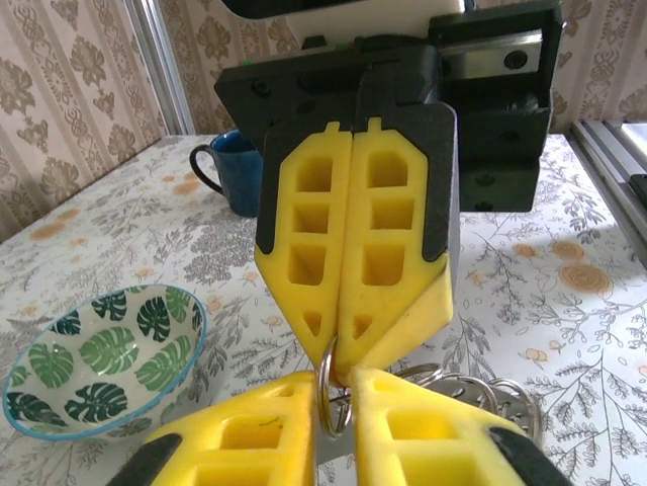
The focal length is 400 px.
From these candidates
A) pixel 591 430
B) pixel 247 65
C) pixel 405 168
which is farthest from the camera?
pixel 591 430

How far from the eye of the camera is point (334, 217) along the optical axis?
0.100 metres

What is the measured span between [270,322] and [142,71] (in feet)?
2.037

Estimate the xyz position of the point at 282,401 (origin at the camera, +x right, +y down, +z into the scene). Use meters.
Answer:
(-0.008, 0.030, 0.074)

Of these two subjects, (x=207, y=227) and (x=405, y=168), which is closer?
(x=405, y=168)

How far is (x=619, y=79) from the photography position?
58.2 centimetres

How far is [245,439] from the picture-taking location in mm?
73

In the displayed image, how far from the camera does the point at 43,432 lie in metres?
0.210

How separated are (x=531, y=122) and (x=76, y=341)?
31.4 centimetres

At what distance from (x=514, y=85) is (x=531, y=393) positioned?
0.218 meters

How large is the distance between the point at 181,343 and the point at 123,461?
82mm

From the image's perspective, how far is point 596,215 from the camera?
415mm

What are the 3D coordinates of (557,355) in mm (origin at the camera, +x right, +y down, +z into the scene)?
(165, 80, 279)

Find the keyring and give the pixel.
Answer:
[321, 390]

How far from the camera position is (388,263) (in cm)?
9.8

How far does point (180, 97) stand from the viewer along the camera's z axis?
780 millimetres

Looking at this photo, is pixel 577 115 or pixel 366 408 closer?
pixel 366 408

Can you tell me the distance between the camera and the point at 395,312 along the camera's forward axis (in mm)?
91
